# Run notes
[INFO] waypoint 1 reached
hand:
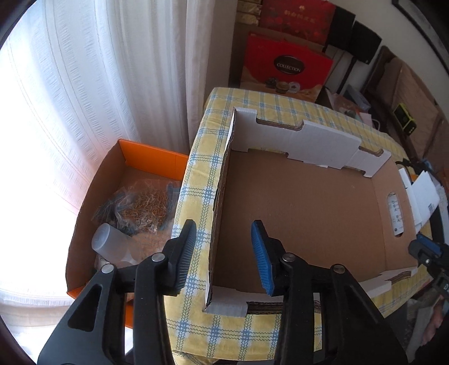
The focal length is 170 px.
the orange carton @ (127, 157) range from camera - 315mm
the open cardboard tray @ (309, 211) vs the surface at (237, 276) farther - the open cardboard tray @ (309, 211)
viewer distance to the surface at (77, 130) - 207mm
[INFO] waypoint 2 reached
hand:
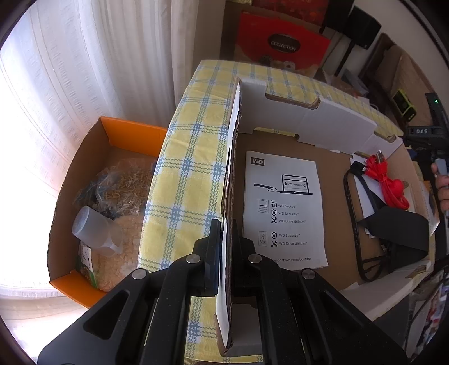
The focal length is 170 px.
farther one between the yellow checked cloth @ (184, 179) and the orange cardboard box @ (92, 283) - the orange cardboard box
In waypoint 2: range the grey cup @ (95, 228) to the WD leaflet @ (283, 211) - 253mm
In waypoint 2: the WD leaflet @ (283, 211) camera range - 138mm
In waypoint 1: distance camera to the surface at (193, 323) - 119mm
